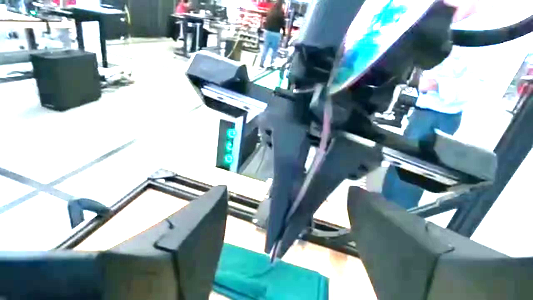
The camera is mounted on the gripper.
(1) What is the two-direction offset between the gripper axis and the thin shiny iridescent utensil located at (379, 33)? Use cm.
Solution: Correction is 3.3 cm to the right and 6.3 cm up.
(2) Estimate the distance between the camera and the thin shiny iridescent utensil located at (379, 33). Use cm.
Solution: About 10.4 cm.
